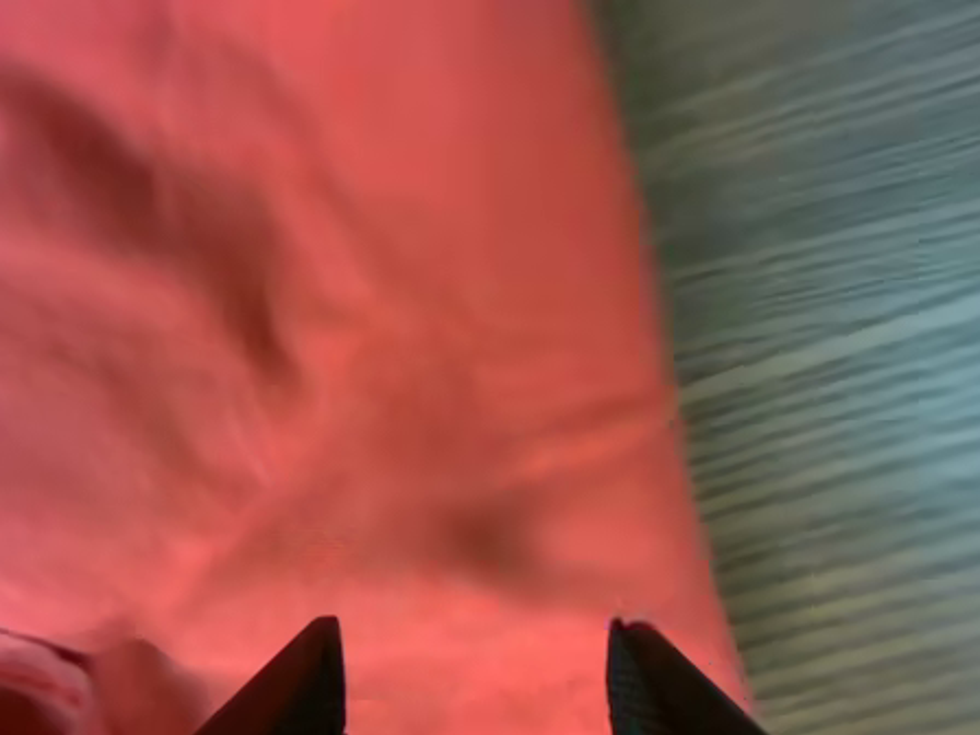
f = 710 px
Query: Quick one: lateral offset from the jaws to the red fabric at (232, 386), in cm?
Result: 5.2 centimeters left.
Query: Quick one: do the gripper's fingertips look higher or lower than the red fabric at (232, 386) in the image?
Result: Lower.
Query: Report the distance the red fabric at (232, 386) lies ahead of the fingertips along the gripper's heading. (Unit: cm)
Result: Approx. 5.6 centimeters.
